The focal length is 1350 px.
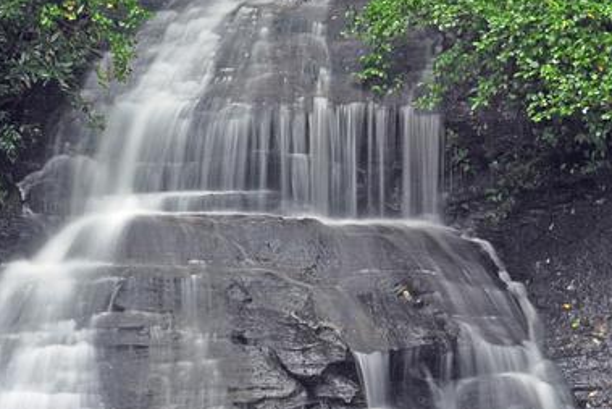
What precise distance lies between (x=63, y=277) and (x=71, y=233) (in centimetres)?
136

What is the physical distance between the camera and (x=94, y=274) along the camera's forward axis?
14.1 meters

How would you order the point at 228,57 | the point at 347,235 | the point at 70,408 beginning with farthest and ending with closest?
the point at 228,57 → the point at 347,235 → the point at 70,408

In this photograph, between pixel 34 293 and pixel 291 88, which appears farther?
pixel 291 88

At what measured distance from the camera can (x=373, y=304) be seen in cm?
1403

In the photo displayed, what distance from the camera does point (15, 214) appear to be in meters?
16.2

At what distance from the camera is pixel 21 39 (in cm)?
1627

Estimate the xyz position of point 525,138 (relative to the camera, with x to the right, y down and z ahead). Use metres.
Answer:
(2.67, -0.81, 16.52)

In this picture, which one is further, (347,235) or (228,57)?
(228,57)

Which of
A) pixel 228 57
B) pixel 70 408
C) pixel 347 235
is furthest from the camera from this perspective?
pixel 228 57

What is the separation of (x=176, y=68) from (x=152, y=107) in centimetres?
99

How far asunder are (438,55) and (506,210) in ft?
6.66

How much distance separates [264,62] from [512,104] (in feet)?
11.7

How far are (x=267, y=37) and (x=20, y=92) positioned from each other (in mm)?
3705

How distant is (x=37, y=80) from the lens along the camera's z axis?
636 inches

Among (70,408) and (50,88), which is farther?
(50,88)

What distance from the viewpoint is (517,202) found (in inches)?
643

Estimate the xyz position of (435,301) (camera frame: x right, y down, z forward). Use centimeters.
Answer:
(137, 103, 1443)

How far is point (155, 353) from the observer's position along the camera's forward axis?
13001 millimetres

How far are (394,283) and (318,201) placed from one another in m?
2.35

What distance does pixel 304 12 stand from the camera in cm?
1900

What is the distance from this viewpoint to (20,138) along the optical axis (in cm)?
1629

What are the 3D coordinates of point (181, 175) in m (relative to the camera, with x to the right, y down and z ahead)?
(-1.53, -0.36, 16.63)
